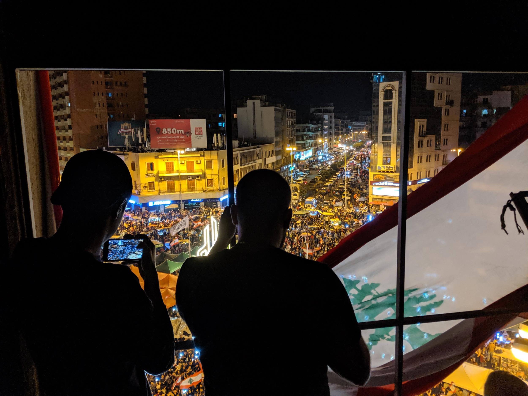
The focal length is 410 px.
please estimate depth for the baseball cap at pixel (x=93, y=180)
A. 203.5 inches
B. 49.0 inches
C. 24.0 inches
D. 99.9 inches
B
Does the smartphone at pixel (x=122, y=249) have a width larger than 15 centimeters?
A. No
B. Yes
A
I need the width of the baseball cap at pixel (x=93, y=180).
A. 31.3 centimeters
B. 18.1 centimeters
B
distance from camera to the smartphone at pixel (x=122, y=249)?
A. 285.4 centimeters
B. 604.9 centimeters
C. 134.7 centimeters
C
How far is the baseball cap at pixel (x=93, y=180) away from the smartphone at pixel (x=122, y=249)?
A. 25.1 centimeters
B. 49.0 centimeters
A
